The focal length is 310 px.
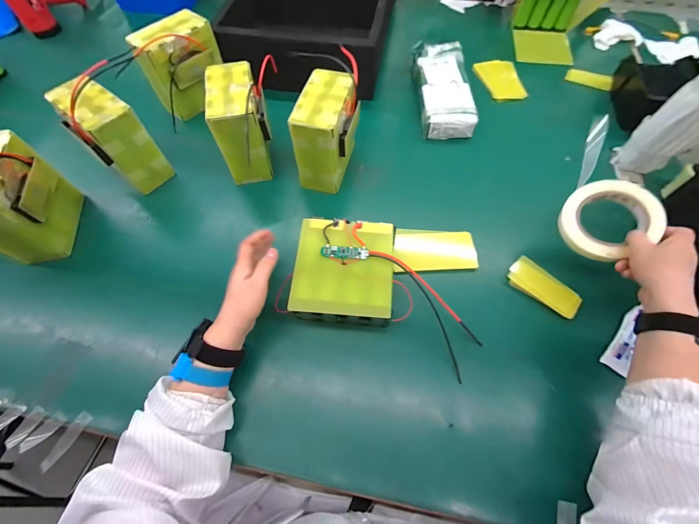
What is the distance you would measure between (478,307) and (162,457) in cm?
44.0

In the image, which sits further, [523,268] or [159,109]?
[159,109]

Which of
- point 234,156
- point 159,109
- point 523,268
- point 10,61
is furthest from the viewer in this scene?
point 10,61

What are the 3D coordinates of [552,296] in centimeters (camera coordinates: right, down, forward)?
(30.6, 5.2, 46.3)

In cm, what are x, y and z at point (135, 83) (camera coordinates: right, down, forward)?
(-41.2, -34.3, 58.8)

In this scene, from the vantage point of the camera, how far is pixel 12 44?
0.805m

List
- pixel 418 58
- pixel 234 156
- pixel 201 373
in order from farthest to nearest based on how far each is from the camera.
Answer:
pixel 418 58 → pixel 234 156 → pixel 201 373

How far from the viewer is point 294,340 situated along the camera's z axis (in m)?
0.447

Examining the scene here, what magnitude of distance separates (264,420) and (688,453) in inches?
17.00

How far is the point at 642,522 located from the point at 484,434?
0.514 feet

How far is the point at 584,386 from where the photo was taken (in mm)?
421

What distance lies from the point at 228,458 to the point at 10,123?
95.3cm

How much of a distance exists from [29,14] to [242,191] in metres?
0.790

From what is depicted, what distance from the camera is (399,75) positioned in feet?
2.594

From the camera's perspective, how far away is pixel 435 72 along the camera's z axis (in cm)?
67.4

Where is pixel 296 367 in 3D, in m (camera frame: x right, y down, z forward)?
(-0.075, 0.149, 0.432)

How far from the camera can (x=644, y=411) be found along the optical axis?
0.310 meters

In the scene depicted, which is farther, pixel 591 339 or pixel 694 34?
pixel 694 34

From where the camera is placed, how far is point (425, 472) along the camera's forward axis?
377 millimetres

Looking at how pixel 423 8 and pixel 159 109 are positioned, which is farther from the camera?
pixel 423 8

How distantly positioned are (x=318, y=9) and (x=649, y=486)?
112.6cm

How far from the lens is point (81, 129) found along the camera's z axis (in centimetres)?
47.6

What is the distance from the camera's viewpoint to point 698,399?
0.954 feet
